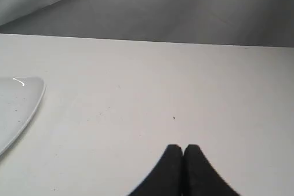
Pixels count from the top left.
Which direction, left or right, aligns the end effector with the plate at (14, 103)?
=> left
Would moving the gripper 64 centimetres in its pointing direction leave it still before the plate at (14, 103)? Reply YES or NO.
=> NO
